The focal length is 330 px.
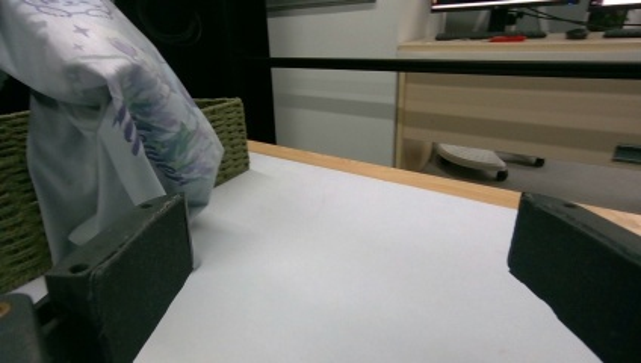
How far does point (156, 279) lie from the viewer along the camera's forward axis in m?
0.076

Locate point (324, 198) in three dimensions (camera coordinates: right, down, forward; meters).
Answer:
(0.007, 0.022, 0.448)

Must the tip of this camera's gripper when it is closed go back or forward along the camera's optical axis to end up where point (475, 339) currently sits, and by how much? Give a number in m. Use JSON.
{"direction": "forward", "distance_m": 0.128}

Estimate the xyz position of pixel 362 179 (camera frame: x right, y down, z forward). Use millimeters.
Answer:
(65, -5, 498)

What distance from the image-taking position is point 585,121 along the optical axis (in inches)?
46.36

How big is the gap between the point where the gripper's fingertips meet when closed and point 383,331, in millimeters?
179

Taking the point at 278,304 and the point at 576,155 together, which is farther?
the point at 576,155

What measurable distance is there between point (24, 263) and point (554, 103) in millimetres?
1511

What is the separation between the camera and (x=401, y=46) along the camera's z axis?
1.414 m

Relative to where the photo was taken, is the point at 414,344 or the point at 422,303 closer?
the point at 414,344

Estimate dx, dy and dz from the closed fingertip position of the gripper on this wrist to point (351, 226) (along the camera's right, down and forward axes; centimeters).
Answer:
(2.9, 4.3, 27.4)

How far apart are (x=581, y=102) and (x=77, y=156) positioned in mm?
1472

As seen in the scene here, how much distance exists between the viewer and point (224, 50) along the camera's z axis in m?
1.488

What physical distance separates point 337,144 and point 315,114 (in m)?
0.204

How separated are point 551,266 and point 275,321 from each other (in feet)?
0.741

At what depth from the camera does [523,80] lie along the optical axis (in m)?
1.238

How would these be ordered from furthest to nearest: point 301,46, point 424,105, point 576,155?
point 301,46
point 424,105
point 576,155

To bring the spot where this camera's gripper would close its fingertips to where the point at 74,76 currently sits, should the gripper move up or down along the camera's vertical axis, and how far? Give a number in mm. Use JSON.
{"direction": "up", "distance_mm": 87}

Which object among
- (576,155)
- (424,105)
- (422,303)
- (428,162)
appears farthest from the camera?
(428,162)

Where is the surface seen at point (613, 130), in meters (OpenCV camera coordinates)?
(1.034, -0.182, 1.145)

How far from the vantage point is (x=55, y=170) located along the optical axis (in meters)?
0.316

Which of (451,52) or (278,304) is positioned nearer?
(278,304)

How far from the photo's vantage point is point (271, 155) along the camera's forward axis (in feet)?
2.172

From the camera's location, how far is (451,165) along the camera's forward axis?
204.3 centimetres

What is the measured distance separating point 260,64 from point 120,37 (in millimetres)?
1296

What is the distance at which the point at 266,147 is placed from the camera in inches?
28.01

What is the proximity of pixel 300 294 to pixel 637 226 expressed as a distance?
390 millimetres
